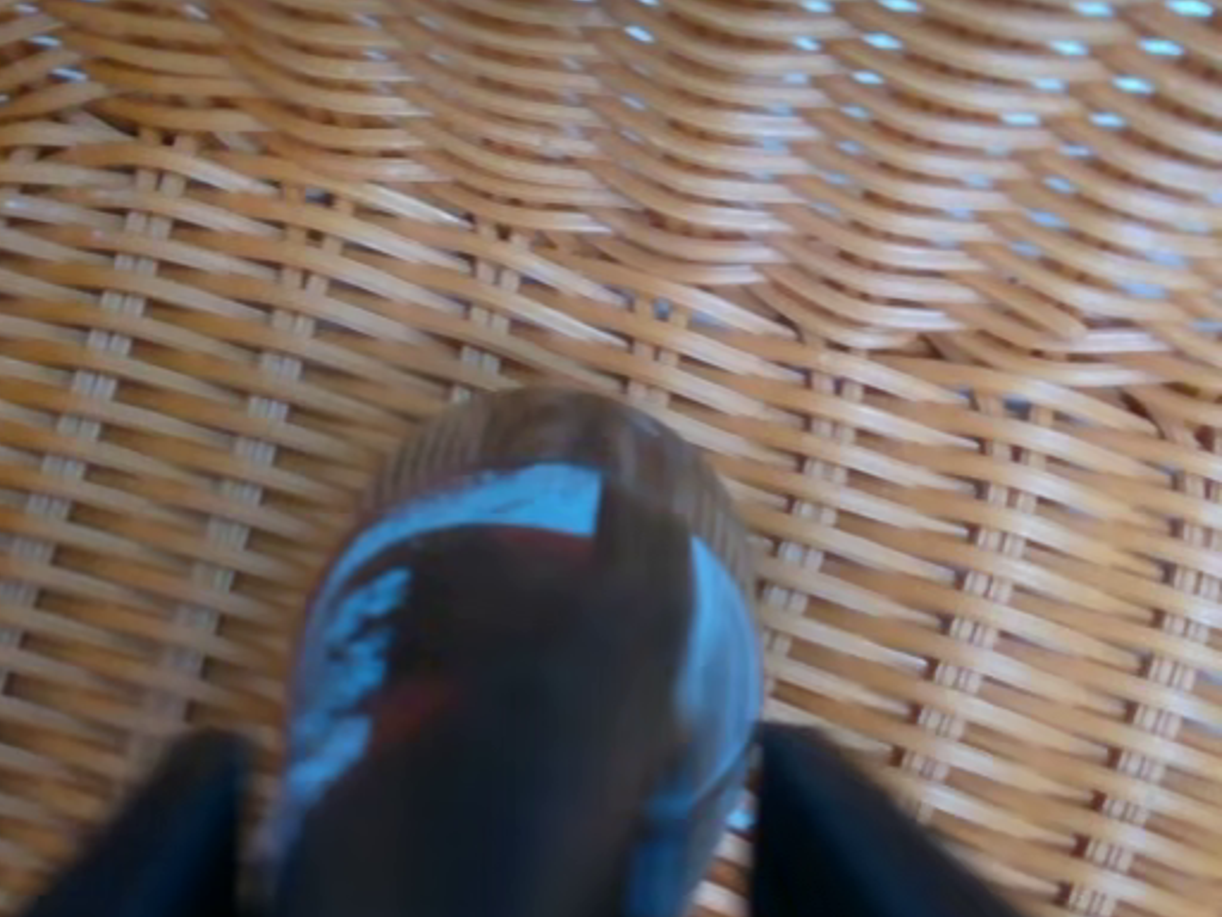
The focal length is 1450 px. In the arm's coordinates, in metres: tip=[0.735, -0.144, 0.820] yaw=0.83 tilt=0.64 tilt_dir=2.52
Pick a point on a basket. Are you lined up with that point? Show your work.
Basket: at (110, 213)
Spot straight below the gripper: (509, 835)
Gap right in the picture ≈ -0.053 m
Gap up in the picture ≈ 0.082 m
Picture right, in the arm's axes = (cos(yaw), sin(yaw)) = (cos(0.83), sin(0.83)) = (0.675, 0.738)
Picture up, in the arm's axes = (-sin(yaw), cos(yaw)) = (-0.738, 0.675)
Move = gap right · picture right + gap up · picture up = -0.053 · (0.675, 0.738) + 0.082 · (-0.738, 0.675) = (-0.096, 0.016) m
Goal = tip + move = (0.735, -0.144) + (-0.096, 0.016) = (0.639, -0.128) m
Distance to move = √((-0.096)² + 0.016²) = 0.097 m
Lined up (within 0.02 m)? 0.097 ≥ 0.02, so no
